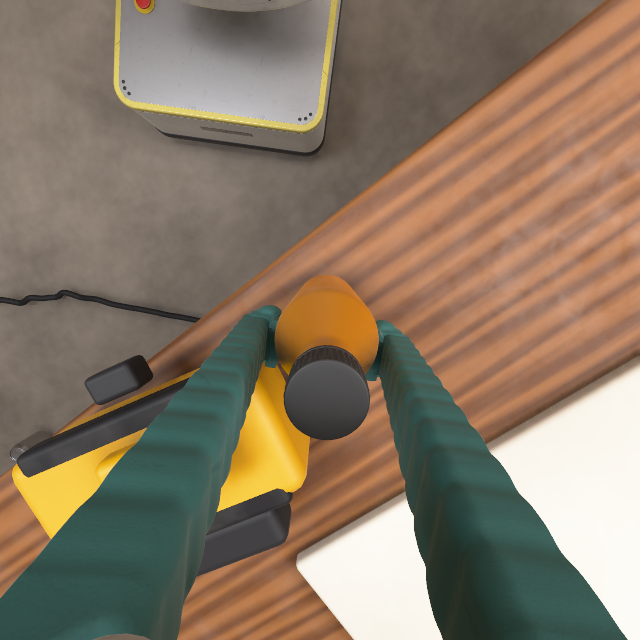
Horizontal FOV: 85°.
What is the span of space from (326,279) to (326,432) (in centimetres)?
19.5

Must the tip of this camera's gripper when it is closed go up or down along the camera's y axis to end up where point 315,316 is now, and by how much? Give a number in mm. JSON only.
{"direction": "up", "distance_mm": 20}

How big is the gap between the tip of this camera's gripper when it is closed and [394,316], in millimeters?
140

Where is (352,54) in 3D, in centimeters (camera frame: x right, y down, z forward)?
(10.0, -81.8, 107.9)

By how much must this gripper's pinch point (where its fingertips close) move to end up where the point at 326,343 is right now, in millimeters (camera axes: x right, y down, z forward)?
(0, -7, -134)

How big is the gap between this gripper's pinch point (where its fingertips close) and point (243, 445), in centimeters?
12.5

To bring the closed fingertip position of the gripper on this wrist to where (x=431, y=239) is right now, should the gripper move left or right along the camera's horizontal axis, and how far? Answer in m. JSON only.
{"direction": "right", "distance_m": 0.123}

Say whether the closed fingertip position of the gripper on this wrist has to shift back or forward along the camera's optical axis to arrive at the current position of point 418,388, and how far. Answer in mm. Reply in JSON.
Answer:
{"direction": "back", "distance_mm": 139}

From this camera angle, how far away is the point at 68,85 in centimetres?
110.8

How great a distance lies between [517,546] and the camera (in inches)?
2.94

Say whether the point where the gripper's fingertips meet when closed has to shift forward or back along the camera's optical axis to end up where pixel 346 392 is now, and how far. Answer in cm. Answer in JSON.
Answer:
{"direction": "back", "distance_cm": 16.8}

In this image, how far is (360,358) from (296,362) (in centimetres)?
5.6

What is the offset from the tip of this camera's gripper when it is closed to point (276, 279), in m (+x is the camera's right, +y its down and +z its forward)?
(-0.054, -0.066, 0.104)

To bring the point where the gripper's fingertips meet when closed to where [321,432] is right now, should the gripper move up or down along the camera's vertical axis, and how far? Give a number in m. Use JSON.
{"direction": "down", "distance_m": 0.026}

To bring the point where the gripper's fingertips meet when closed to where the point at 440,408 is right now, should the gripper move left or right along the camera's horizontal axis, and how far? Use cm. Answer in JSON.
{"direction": "right", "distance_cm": 4.6}

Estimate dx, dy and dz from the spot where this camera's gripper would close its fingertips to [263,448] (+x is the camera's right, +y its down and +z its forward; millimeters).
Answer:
(-56, 101, 23)

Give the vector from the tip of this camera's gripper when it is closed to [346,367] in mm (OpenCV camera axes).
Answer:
(7, 0, -169)

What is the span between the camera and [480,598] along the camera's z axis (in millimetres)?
65

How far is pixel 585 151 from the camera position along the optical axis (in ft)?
1.24
